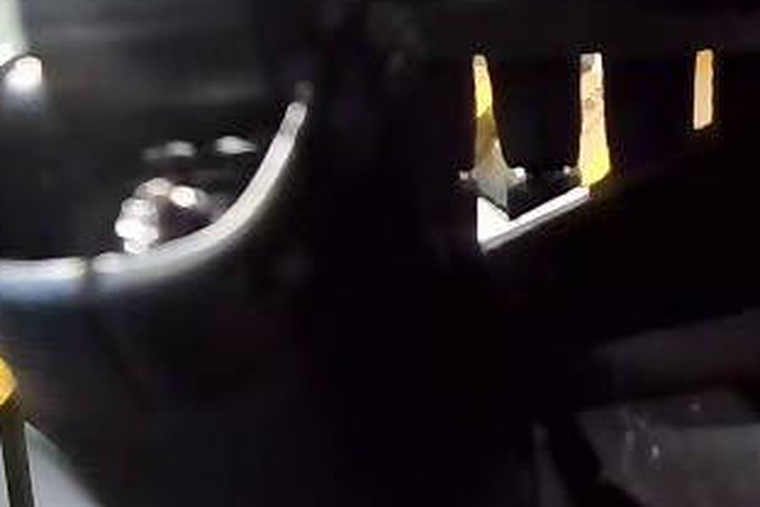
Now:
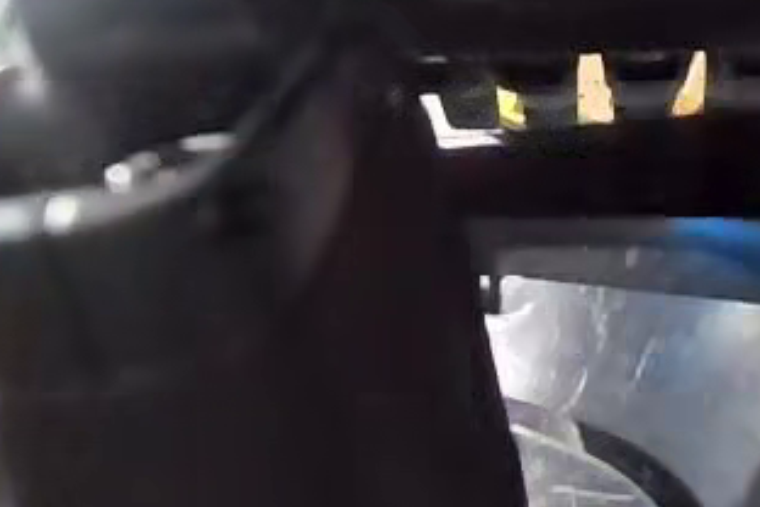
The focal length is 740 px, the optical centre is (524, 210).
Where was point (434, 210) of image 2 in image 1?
moved
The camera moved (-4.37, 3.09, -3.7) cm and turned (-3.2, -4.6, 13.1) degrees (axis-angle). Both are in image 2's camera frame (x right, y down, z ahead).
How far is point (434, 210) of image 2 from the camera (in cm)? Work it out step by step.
Match in image 1: it moved, so can't triangulate
Depth by eye ≈ 7.0 cm
